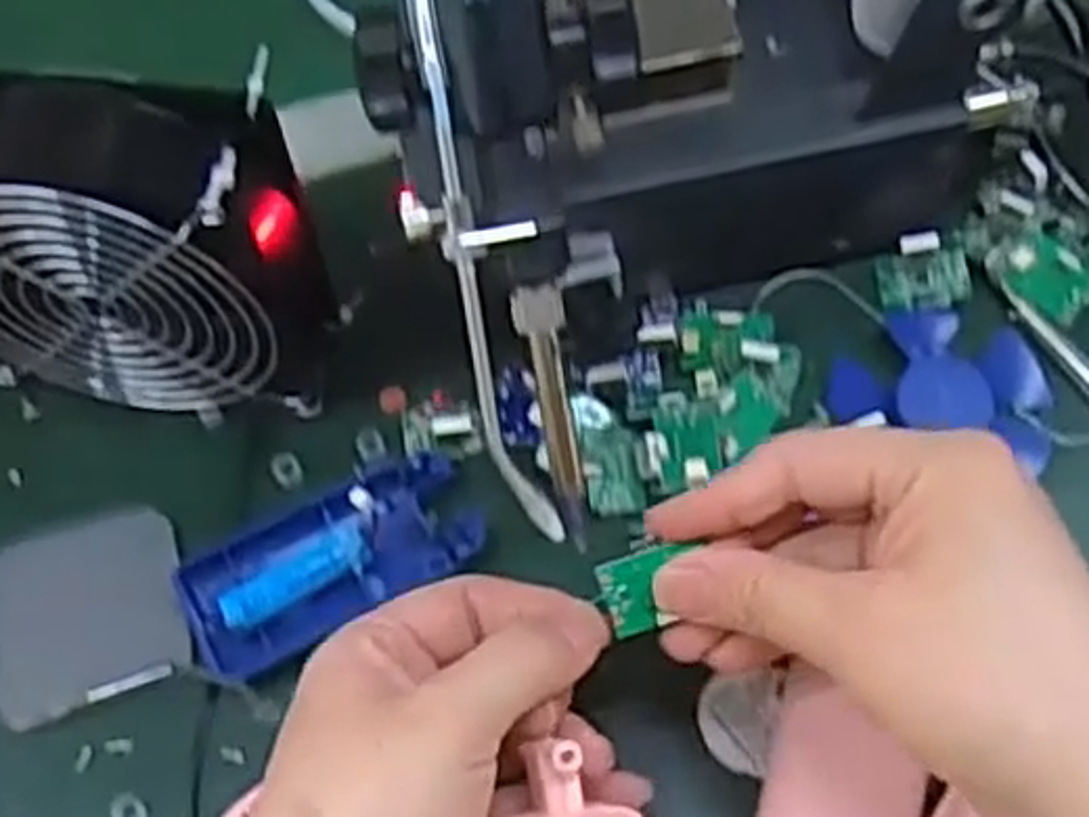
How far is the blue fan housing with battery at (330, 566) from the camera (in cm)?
42.6
